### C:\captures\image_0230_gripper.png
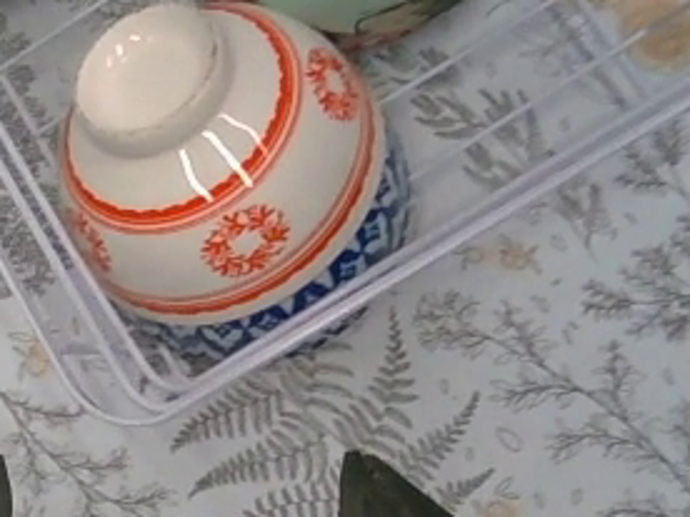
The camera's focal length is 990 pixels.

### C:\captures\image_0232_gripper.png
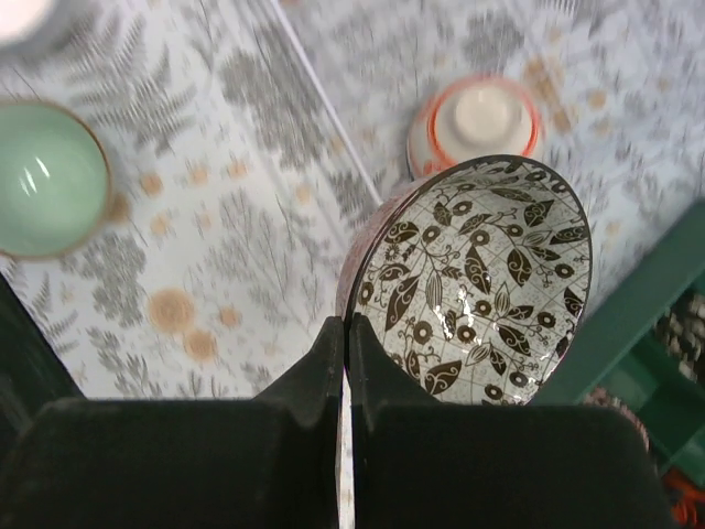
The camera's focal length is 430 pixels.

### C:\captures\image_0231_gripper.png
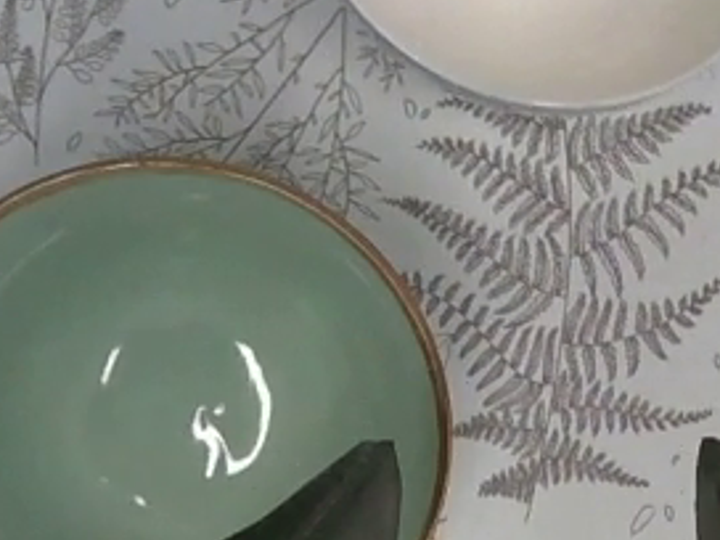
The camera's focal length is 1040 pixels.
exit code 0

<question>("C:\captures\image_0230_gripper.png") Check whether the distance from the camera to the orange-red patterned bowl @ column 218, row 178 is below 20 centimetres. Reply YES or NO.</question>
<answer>NO.</answer>
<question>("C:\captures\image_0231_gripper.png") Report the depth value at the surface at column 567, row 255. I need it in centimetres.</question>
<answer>Roughly 29.2 centimetres.</answer>
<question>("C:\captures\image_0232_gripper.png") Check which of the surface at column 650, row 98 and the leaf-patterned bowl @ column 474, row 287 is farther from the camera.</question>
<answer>The surface at column 650, row 98 is more distant.</answer>
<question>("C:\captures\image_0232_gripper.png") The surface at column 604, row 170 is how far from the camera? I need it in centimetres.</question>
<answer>Somewhere near 42.1 centimetres.</answer>
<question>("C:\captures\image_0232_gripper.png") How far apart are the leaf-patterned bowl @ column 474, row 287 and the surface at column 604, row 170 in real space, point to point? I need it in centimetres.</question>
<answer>Around 30.2 centimetres.</answer>
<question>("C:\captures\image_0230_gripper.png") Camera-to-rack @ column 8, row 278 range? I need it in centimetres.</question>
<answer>About 35.4 centimetres from the camera.</answer>
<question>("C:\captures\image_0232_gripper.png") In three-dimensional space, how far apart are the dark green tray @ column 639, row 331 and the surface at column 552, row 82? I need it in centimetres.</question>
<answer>24.1 centimetres</answer>
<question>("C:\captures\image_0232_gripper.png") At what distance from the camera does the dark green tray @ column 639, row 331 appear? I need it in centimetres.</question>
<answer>Somewhere near 34.6 centimetres.</answer>
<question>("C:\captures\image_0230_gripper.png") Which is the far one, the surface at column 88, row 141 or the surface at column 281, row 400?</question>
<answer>It's the surface at column 281, row 400.</answer>
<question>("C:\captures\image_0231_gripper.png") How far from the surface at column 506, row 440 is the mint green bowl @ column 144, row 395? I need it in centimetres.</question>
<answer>About 9.8 centimetres, straight-line.</answer>
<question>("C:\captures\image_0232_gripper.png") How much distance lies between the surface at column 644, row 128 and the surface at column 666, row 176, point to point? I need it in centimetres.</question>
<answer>My estimate is 5.3 centimetres.</answer>
